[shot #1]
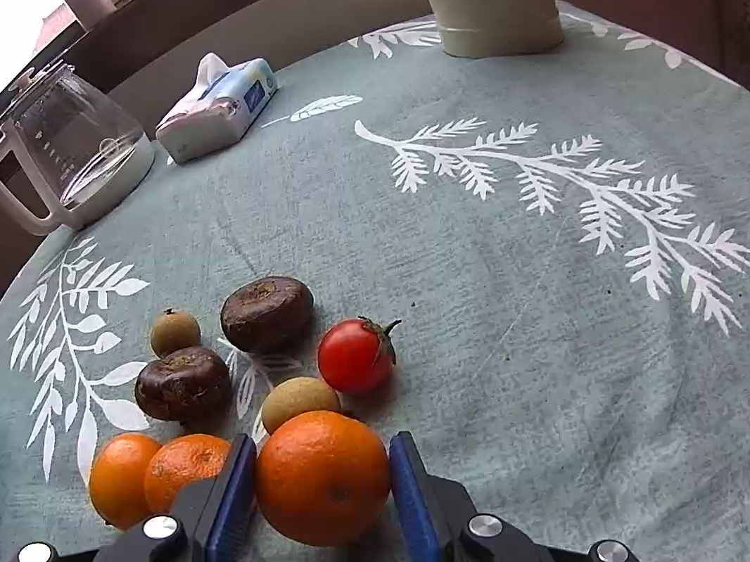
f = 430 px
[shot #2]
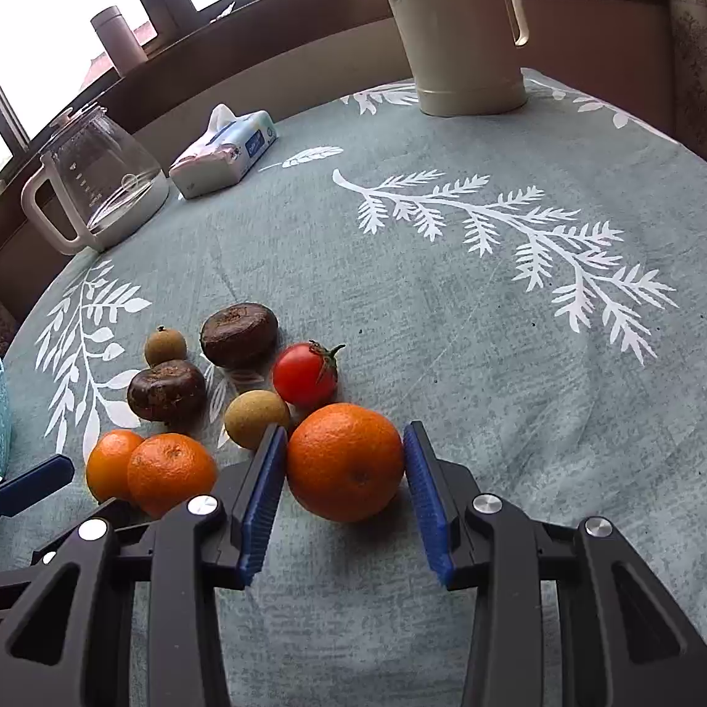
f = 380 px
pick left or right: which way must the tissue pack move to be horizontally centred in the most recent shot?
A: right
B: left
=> A
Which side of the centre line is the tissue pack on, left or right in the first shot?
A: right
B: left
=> B
